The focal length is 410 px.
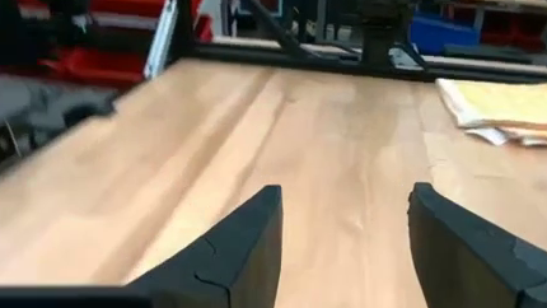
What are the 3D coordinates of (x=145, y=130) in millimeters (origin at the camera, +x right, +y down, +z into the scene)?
(-154, -29, 510)

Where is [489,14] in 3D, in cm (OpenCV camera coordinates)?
(165.6, -106.9, 296.5)

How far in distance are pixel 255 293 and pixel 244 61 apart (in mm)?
718

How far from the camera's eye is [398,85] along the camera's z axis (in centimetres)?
69.2

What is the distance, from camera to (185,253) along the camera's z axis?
69 millimetres

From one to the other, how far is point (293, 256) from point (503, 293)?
0.874 feet

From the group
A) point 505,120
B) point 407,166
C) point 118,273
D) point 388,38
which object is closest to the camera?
point 118,273

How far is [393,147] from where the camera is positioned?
48.8 cm

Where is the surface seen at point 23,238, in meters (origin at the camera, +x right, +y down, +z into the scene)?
(-0.194, 0.065, 0.336)

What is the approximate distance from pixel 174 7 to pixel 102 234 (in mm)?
501

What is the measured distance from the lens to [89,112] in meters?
0.551

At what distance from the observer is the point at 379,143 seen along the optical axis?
498 mm

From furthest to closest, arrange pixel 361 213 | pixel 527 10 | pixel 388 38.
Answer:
pixel 527 10
pixel 388 38
pixel 361 213

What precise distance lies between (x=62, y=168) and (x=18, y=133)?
6.2 centimetres

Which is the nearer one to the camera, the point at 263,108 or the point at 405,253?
the point at 405,253

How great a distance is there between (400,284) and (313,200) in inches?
4.63

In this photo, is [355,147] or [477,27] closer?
[355,147]

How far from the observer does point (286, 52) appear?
76.0 centimetres

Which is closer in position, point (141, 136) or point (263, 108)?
point (141, 136)

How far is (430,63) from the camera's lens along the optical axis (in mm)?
756

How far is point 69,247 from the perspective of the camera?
328 mm

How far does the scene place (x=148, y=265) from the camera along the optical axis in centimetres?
31.1
